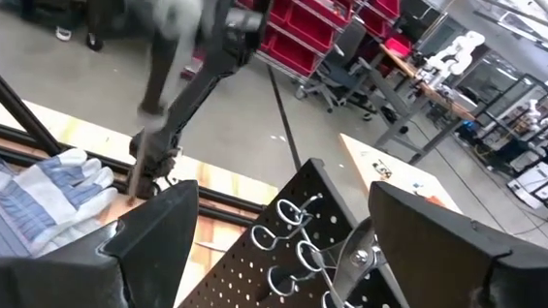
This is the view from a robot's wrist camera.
<question>lateral/vertical alignment correction for the peg board at (232, 288)
A rough figure will do.</question>
<answer>left by 4 centimetres, then down by 24 centimetres</answer>
<question>After a 10 centimetres push forward along its pointing axis, is the end effector still shy of the peg board at (232, 288)? Return a boolean.</question>
<answer>true</answer>
